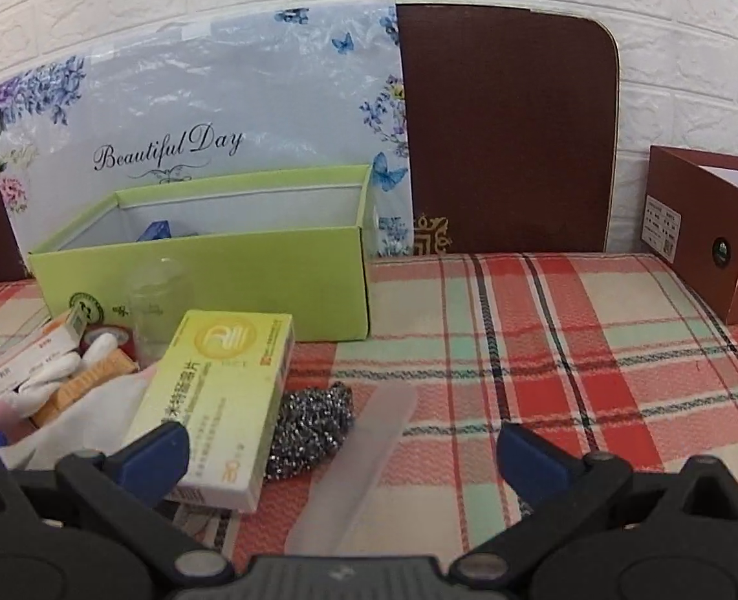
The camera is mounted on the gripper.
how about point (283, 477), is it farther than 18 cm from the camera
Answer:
Yes.
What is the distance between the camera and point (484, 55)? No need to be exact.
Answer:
39 cm.
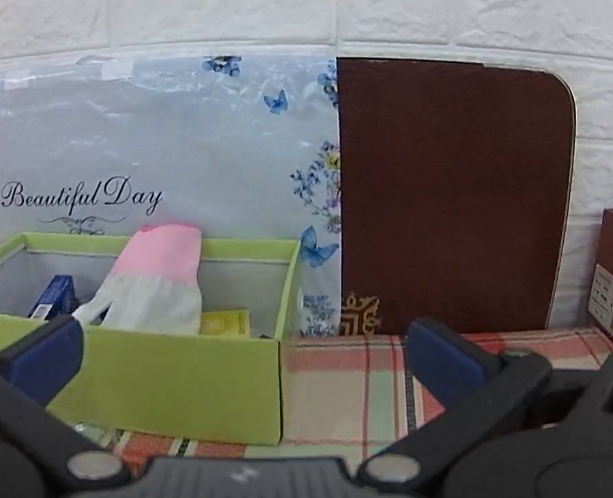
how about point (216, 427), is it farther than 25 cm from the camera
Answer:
Yes.
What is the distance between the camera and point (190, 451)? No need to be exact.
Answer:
32 cm.
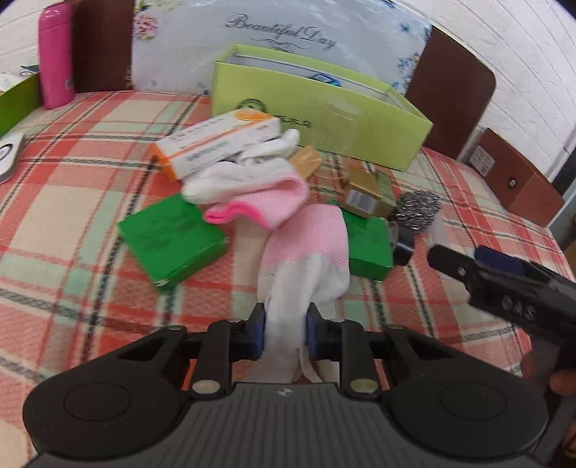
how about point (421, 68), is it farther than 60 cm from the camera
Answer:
No.
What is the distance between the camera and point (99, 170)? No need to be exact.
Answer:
21 cm.
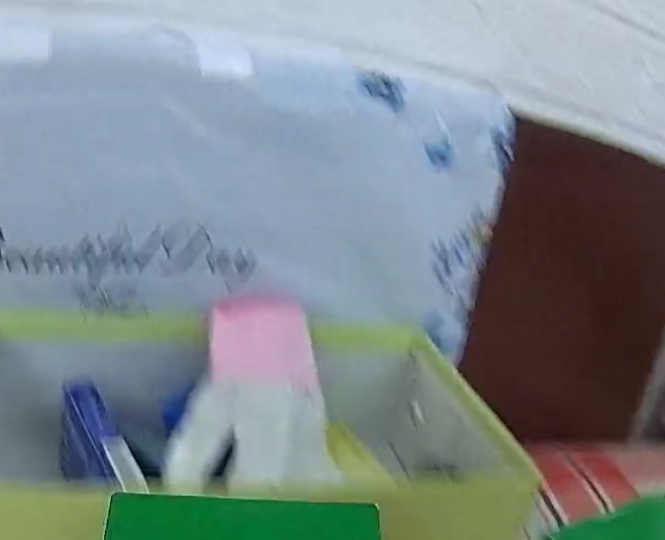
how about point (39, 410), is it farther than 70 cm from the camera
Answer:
No.
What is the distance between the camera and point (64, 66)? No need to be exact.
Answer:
36 cm.
